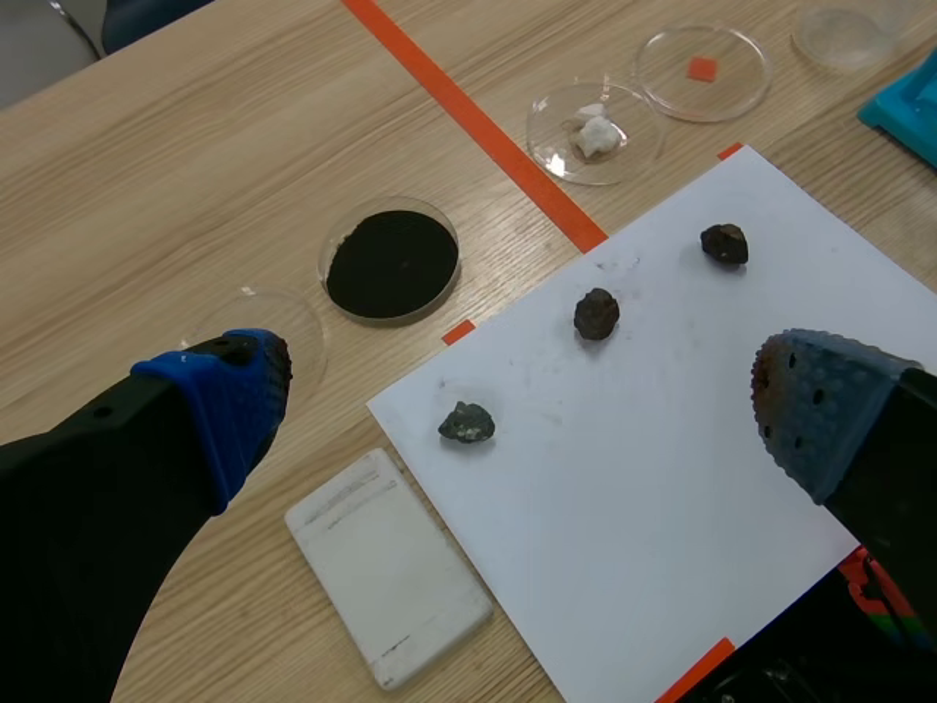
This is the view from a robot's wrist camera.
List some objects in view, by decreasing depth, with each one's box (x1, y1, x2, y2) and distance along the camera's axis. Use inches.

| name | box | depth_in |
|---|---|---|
| orange square piece | [688, 56, 719, 82] | 16.0 |
| petri dish | [792, 0, 906, 70] | 16.0 |
| petri dish | [634, 25, 772, 123] | 15.9 |
| petri dish | [527, 82, 665, 186] | 15.6 |
| white rock | [572, 103, 608, 129] | 15.2 |
| white rock | [572, 116, 621, 158] | 14.7 |
| orange tape strip | [343, 0, 608, 253] | 14.5 |
| black powder | [326, 211, 458, 319] | 14.2 |
| petri dish | [180, 286, 326, 420] | 14.1 |
| orange tape strip | [442, 319, 476, 346] | 13.5 |
| dark rock | [700, 224, 748, 265] | 13.0 |
| dark rock | [574, 289, 619, 341] | 12.5 |
| white paper sheet | [369, 149, 937, 703] | 12.1 |
| dark rock | [438, 401, 495, 444] | 11.9 |
| orange tape strip | [656, 639, 735, 703] | 10.4 |

